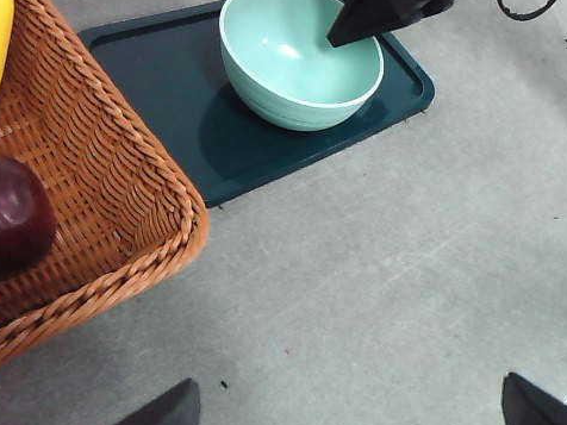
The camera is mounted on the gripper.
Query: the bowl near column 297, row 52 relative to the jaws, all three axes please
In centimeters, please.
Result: 4.7cm left; 7.6cm up; 37.4cm forward.
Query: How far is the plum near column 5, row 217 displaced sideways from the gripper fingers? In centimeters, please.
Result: 16.3cm left.
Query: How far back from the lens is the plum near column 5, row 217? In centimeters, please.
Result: About 25.3cm.
